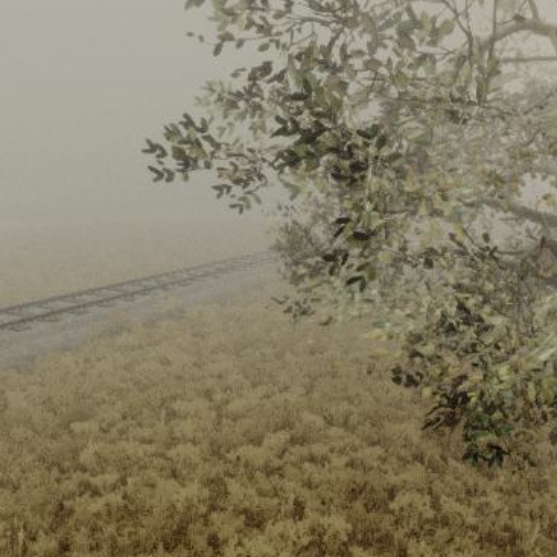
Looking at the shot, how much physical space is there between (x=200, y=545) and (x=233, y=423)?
12.9ft

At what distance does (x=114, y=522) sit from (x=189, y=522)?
1059mm

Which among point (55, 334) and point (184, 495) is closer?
point (184, 495)

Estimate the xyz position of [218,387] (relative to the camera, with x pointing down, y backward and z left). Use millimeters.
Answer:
(2666, -11635, 1423)

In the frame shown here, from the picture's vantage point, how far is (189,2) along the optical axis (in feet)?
18.5

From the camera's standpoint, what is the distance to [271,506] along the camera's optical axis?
23.0 feet

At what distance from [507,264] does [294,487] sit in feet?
20.1

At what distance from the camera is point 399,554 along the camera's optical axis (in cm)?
642

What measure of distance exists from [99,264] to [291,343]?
1782 cm

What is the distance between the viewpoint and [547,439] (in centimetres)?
944

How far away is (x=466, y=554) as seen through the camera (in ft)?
18.6

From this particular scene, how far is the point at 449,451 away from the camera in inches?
341

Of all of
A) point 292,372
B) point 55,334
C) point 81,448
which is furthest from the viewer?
point 55,334

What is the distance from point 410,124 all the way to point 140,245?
30087mm

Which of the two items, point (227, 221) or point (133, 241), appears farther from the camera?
point (227, 221)

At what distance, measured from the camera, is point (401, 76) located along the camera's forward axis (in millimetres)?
6238

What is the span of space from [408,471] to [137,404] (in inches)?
227

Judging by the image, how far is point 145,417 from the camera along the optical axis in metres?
10.1

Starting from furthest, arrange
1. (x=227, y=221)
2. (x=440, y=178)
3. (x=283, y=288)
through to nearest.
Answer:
(x=227, y=221) > (x=283, y=288) > (x=440, y=178)

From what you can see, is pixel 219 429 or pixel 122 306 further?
pixel 122 306

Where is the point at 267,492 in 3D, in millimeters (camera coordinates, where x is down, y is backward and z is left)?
(3486, -7579, 180)

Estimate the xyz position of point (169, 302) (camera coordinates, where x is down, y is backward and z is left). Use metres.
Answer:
(0.92, -17.26, 3.72)
